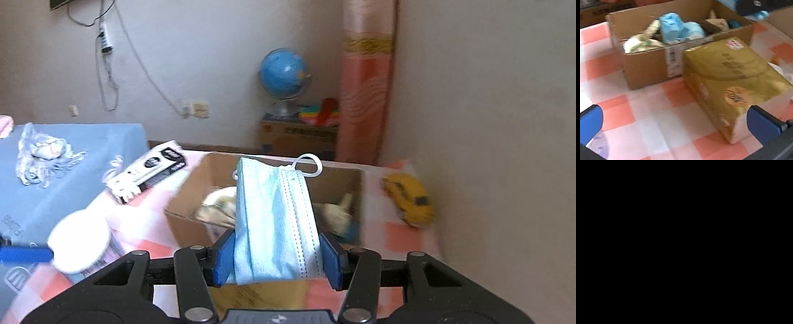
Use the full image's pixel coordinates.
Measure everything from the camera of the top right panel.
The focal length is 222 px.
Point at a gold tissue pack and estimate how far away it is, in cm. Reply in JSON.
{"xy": [731, 78], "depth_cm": 26.3}
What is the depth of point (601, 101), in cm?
31.8
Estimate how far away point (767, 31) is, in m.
0.467
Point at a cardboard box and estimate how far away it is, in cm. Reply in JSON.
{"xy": [648, 63], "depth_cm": 31.2}
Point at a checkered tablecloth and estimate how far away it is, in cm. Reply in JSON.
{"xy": [648, 128], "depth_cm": 27.9}
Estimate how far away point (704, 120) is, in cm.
28.7
